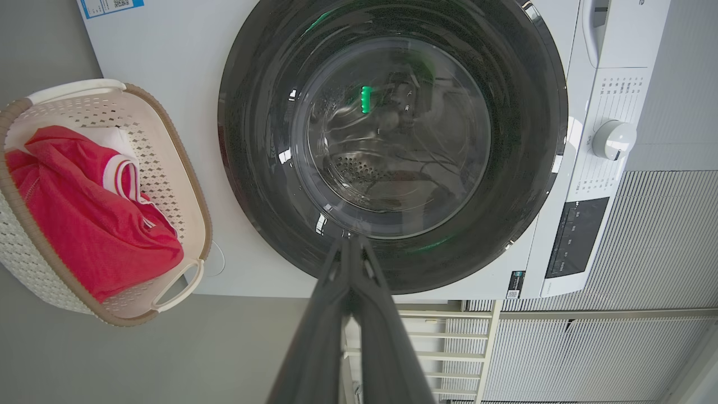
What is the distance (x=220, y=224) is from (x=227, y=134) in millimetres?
182

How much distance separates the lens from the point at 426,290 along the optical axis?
0.41m

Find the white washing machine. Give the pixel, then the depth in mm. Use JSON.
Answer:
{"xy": [168, 68], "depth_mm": 378}

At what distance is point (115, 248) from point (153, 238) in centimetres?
3.7

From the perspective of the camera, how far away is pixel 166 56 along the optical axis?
37.2 cm

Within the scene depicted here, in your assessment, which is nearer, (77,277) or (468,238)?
(77,277)

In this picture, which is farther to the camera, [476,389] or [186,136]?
[476,389]

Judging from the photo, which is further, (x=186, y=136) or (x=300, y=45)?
(x=186, y=136)

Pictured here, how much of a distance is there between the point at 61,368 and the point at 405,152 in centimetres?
55.2

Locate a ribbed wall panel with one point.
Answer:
(662, 236)

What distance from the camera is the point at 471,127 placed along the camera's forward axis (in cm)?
36.2

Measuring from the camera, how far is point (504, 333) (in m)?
1.40

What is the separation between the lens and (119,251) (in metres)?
0.30

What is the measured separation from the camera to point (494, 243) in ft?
1.27

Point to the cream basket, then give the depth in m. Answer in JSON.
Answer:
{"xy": [168, 169], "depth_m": 0.422}

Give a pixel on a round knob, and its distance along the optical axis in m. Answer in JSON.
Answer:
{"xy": [613, 138], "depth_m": 0.341}

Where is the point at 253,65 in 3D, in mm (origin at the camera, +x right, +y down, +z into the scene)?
(-129, -162, 336)

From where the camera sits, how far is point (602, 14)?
0.960 ft

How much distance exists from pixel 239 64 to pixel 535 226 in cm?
48.1

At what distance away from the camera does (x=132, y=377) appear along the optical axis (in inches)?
17.33

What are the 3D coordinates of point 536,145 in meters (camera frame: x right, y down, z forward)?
(0.217, -0.061, 0.325)
